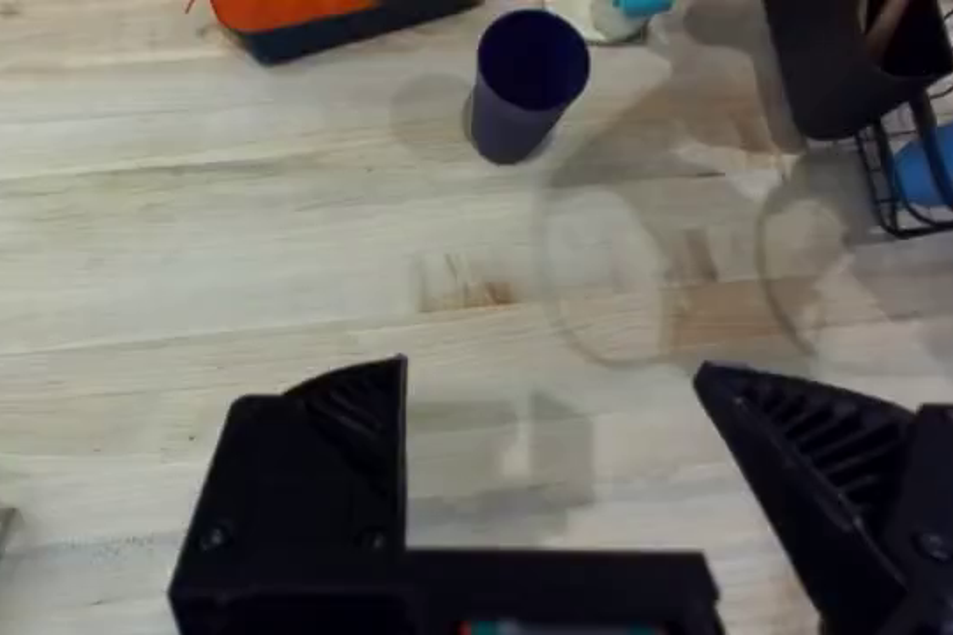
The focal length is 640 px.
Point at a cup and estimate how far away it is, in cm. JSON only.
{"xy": [533, 60], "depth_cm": 47.0}
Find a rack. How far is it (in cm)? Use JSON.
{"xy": [950, 99], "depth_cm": 55.0}
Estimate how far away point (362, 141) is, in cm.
51.9
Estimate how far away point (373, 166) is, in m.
0.515
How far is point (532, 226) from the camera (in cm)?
51.2
